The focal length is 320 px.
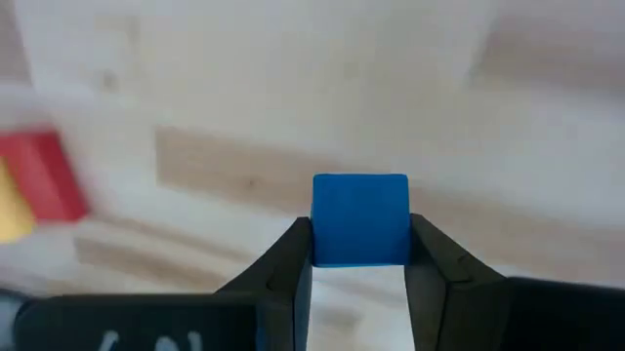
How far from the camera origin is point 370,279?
0.609ft

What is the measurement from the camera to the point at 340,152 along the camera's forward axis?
0.158 metres

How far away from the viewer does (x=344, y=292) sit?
0.193m

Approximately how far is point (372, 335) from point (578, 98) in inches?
6.70

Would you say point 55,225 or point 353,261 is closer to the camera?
point 353,261

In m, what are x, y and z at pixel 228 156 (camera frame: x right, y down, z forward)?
(-0.047, -0.012, 0.171)

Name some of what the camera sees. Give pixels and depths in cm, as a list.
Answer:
- blue cube [360,219]: 9.2 cm

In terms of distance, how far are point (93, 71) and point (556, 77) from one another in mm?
220

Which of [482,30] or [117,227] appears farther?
[117,227]

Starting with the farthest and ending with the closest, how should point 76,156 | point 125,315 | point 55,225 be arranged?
point 55,225
point 76,156
point 125,315

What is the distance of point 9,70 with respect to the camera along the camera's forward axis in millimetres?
175

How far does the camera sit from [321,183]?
0.095 meters

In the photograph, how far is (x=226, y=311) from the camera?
3.5 cm

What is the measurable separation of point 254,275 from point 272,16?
0.117 metres

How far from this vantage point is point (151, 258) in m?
0.214

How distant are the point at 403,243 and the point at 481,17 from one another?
0.331 ft

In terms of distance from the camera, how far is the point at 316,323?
0.209m

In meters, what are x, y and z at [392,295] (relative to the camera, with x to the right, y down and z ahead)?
(0.045, 0.070, 0.188)
